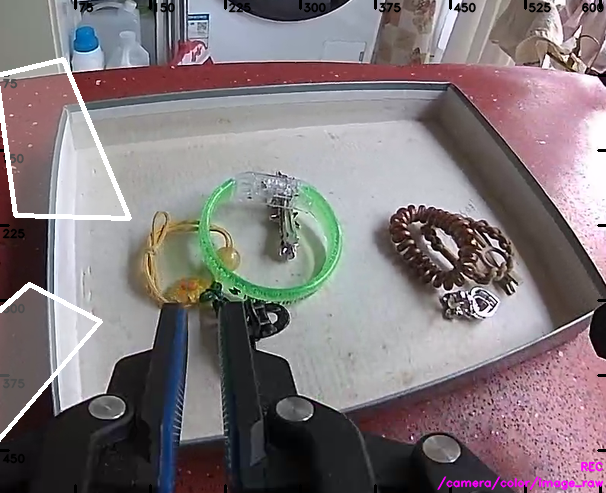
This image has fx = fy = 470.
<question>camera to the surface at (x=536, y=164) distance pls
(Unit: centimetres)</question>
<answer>36.4 cm.</answer>
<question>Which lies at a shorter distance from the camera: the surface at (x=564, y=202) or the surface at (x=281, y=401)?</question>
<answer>It looks like the surface at (x=281, y=401) is nearer.</answer>
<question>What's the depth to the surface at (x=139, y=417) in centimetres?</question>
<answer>About 7.5 cm from the camera.</answer>
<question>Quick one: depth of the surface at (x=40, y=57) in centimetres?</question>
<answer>Its depth is about 75.8 cm.</answer>
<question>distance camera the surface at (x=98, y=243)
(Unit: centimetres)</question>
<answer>About 23.7 cm from the camera.</answer>
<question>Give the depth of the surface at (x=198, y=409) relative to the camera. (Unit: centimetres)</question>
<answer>Close to 19.4 cm.</answer>
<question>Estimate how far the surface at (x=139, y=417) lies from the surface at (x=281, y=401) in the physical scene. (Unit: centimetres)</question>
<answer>I get 2.5 cm.</answer>
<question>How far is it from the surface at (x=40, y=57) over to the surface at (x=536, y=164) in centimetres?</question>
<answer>~86.2 cm</answer>
